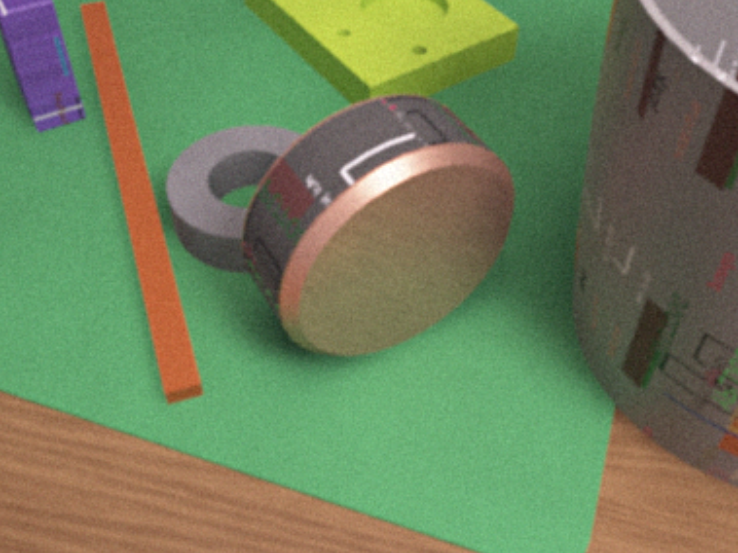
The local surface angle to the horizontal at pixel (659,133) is 87°.
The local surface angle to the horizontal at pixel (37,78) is 90°.
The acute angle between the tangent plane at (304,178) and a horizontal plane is 37°.
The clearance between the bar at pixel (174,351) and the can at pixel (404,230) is 31 mm.
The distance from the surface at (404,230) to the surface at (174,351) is 91 mm.
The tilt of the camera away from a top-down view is 41°.
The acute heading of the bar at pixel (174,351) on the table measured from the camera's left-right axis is 71°.
